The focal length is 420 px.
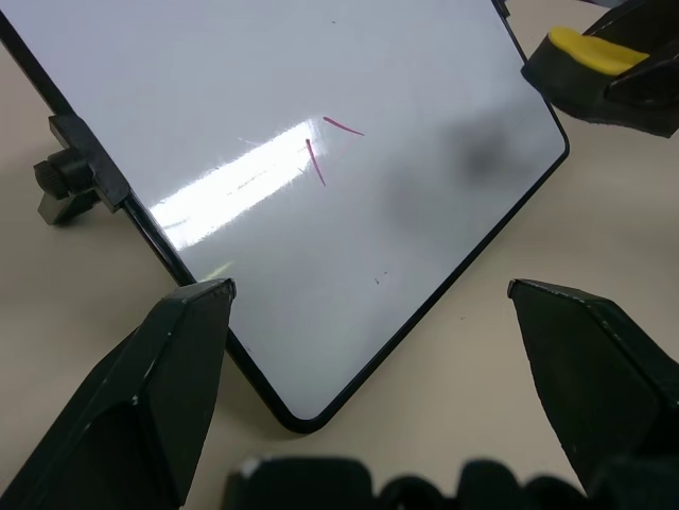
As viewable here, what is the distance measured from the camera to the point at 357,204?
0.191 m

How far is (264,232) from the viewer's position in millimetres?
166

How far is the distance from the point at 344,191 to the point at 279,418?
0.098m

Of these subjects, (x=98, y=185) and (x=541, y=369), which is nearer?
(x=541, y=369)

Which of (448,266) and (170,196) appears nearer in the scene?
(170,196)

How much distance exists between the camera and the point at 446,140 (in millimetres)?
227

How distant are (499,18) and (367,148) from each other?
15.3cm

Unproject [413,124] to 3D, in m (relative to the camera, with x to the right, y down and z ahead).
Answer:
(0.038, -0.068, 0.216)

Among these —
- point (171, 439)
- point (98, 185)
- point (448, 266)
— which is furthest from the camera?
point (448, 266)

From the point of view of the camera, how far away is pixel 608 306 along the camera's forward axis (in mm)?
75

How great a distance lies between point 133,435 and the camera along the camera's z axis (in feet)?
0.198

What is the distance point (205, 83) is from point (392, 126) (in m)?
0.091

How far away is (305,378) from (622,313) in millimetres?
116

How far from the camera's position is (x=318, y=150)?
0.606 feet

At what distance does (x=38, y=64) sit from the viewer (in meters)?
0.136

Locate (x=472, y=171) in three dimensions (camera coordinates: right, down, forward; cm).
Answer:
(7.5, -4.8, 23.5)

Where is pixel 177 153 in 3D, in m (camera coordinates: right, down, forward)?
(-0.060, -0.038, 0.153)

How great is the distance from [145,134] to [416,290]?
0.132 meters

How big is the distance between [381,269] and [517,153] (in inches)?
5.29

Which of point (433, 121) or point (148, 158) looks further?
point (433, 121)

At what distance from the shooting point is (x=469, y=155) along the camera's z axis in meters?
0.236

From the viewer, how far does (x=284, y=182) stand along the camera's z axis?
6.84 inches

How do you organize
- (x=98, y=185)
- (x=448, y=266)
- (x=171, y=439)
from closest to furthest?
(x=171, y=439)
(x=98, y=185)
(x=448, y=266)
